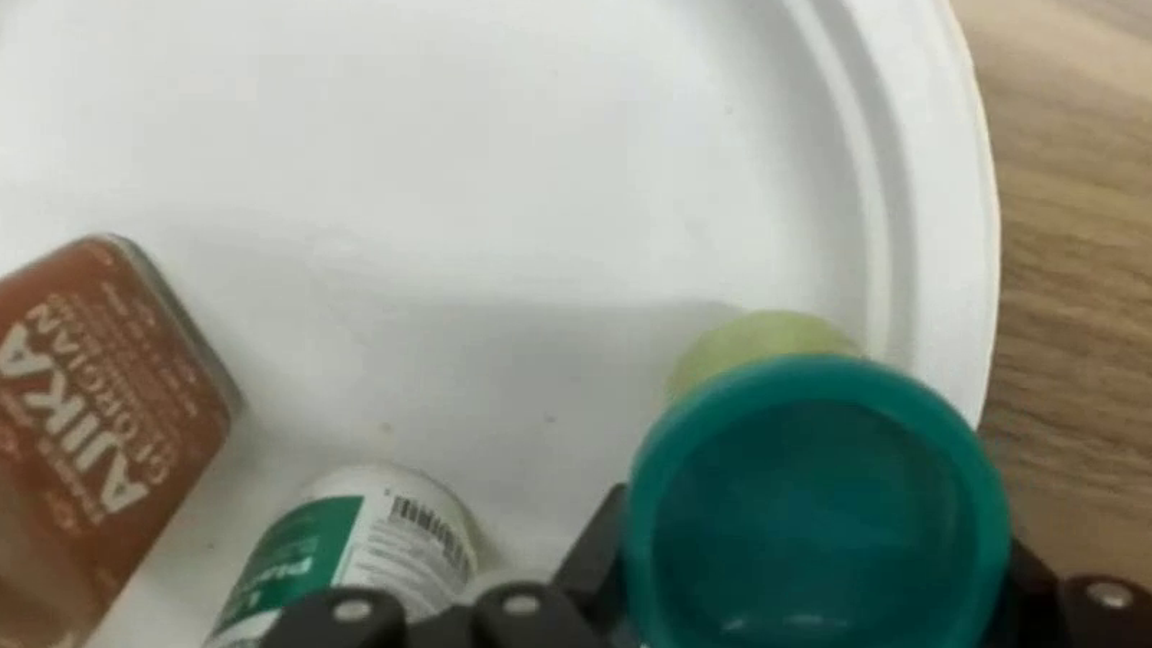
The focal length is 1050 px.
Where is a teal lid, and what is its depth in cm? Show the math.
Location: (814, 555)
Endpoints: (624, 540), (1007, 540)
Size in pixels = 1007 - 624 = 383 px
True size ≈ 5.3 cm
Depth = focal length × true size / size in pixels = 1050 × 5.3 / 383 = 14.5 cm
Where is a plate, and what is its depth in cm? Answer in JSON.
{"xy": [495, 119], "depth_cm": 18.2}
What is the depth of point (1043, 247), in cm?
19.6
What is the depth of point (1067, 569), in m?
0.218
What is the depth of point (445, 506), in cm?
19.8
